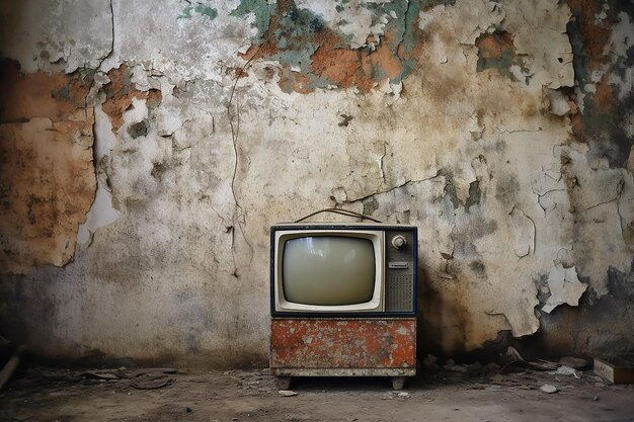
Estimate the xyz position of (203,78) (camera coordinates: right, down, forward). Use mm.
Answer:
(-589, -686, 3146)

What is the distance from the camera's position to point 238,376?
299 cm

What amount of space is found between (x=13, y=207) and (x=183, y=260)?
0.91 metres

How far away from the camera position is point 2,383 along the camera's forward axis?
2.76m

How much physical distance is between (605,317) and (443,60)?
1569 millimetres

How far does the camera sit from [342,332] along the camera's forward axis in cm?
267

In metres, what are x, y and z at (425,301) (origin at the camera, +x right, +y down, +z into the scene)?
(0.56, 0.46, 3.13)

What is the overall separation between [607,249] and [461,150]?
2.99ft

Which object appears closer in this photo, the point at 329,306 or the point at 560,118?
the point at 329,306

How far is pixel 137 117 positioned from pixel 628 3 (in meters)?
2.63

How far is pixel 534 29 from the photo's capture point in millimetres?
3148

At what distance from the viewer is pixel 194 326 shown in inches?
122

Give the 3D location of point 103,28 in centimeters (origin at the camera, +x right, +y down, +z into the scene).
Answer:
(-110, -94, 313)

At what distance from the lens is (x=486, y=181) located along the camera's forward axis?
3.14m

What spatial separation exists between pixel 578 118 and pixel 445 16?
87cm

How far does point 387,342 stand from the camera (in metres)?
2.66

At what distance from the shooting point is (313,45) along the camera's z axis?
3.14m

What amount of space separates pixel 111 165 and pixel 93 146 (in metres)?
0.13

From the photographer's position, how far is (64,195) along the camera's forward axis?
3.12 metres
